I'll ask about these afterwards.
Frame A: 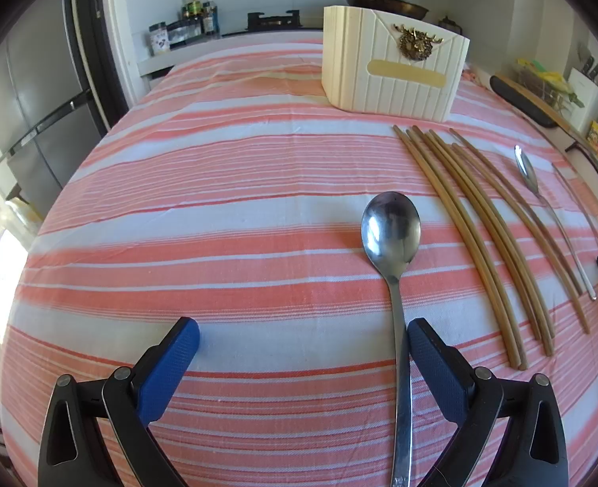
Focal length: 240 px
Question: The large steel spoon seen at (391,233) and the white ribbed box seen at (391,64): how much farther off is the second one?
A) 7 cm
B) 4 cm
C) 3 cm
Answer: A

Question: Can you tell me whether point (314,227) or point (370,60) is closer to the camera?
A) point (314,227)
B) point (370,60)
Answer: A

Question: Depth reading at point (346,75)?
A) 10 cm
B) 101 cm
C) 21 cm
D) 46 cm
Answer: C

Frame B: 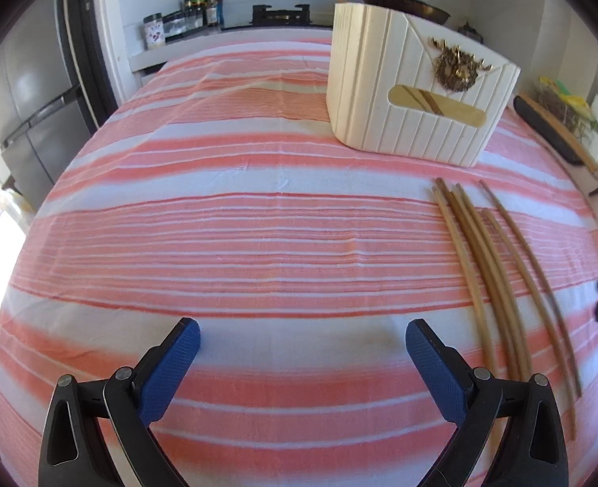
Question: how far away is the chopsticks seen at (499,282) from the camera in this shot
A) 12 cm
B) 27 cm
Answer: A

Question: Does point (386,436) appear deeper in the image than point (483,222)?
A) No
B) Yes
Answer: A

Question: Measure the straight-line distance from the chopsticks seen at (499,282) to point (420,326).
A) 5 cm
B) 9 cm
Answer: B

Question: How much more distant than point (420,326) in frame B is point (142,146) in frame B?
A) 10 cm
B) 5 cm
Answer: A

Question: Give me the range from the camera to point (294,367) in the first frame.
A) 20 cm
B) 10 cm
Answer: B

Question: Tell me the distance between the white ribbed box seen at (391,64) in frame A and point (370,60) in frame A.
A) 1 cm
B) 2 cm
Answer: B

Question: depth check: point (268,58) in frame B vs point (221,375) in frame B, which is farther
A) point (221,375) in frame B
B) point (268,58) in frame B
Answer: B

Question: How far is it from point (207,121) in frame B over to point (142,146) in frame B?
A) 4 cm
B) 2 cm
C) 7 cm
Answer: C

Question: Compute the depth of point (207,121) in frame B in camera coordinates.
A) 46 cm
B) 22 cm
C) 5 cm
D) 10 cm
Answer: B

